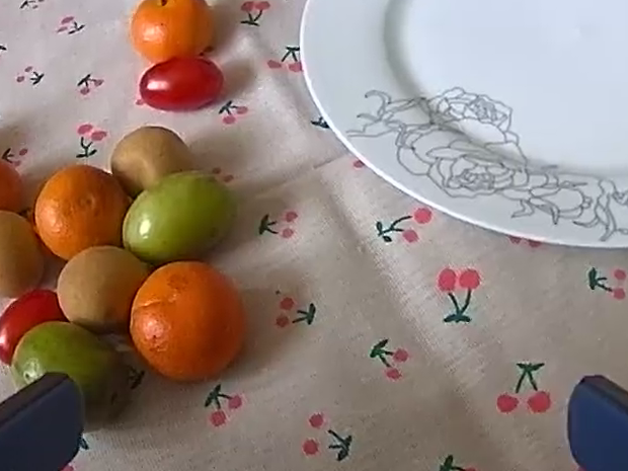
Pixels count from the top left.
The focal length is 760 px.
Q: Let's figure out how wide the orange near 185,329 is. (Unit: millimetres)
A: Roughly 32 millimetres
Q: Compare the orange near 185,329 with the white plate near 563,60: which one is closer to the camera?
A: The orange
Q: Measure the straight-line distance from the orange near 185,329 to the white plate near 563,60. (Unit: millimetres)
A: Roughly 163 millimetres
